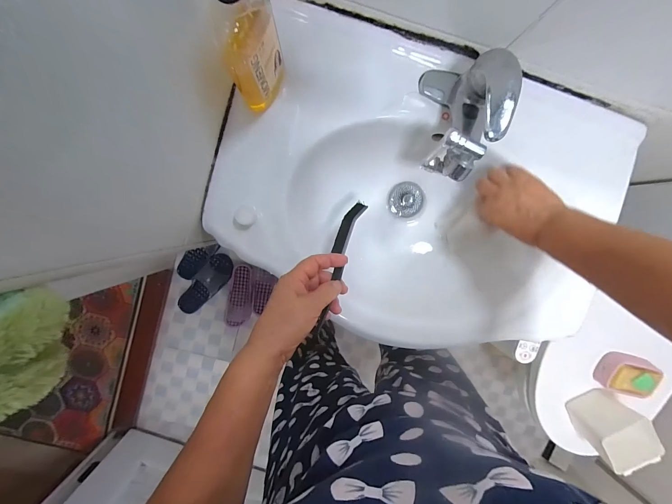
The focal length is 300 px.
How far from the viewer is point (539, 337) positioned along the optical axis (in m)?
0.46

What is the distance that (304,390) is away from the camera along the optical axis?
1.887 feet

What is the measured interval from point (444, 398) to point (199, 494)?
0.35 meters

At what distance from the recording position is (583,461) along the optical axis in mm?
1196

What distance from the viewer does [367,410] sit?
379mm

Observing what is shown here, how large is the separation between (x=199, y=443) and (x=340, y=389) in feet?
0.95

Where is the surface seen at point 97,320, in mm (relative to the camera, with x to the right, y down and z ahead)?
(-987, 285, 1229)

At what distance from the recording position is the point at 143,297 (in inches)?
46.83

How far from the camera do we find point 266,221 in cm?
41.4

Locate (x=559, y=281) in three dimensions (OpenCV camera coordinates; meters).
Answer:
(0.335, 0.044, 0.446)

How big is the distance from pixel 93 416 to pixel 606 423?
1.75m

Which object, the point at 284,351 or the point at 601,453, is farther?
the point at 601,453

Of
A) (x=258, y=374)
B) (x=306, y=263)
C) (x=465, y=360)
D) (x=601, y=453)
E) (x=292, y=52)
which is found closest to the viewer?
(x=258, y=374)

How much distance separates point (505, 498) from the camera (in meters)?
0.18

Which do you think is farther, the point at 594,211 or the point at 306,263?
the point at 594,211

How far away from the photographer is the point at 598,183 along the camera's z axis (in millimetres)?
442

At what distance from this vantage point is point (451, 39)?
394 mm

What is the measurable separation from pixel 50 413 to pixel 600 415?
1.85m

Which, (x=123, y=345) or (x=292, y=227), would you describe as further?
(x=123, y=345)

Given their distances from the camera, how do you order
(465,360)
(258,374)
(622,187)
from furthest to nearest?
(465,360)
(622,187)
(258,374)

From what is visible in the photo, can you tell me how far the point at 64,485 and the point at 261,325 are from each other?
122.8 centimetres

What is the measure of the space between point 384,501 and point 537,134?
1.600 feet

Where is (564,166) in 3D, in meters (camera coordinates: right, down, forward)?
(0.339, -0.128, 0.441)
